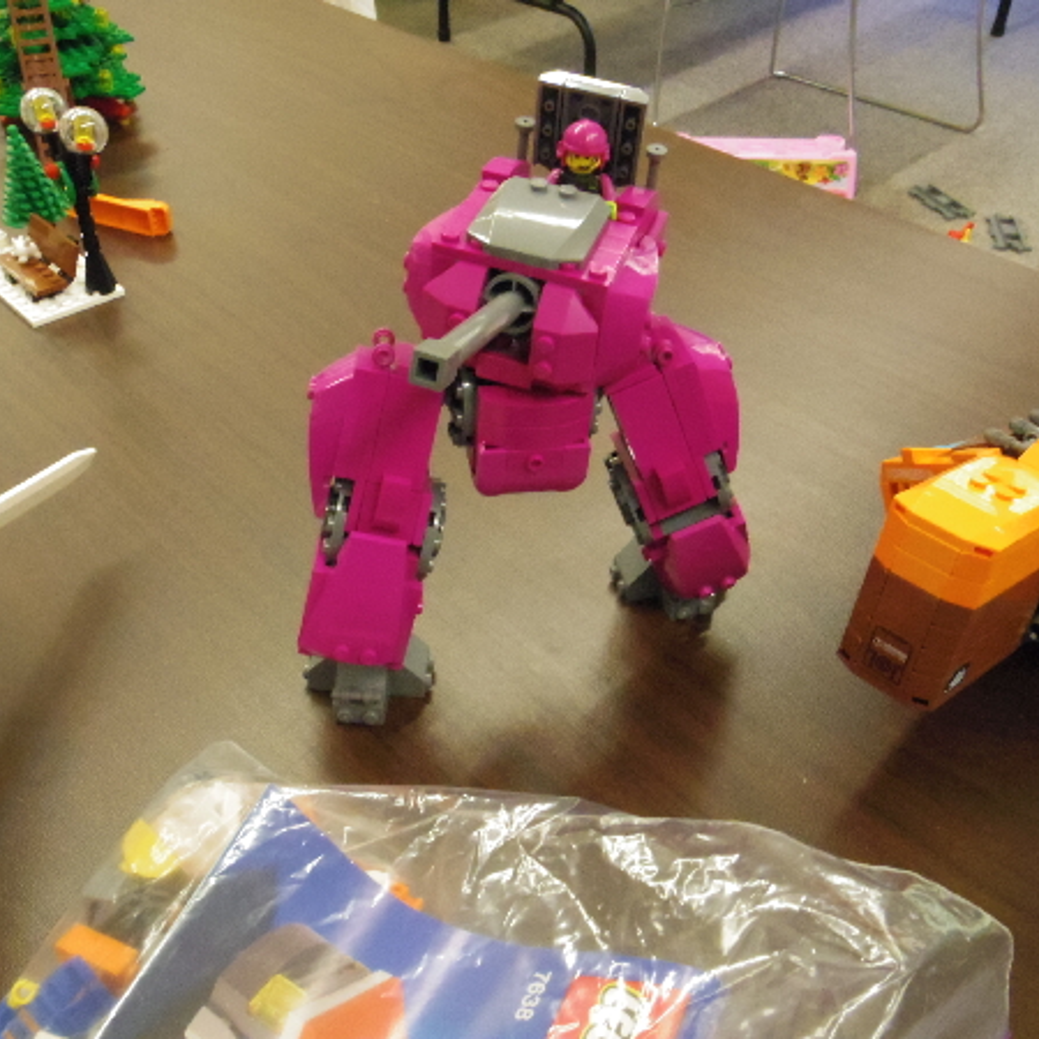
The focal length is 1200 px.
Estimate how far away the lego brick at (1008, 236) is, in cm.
224.5
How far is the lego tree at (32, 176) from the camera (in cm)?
63.2
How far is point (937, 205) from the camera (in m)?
2.334
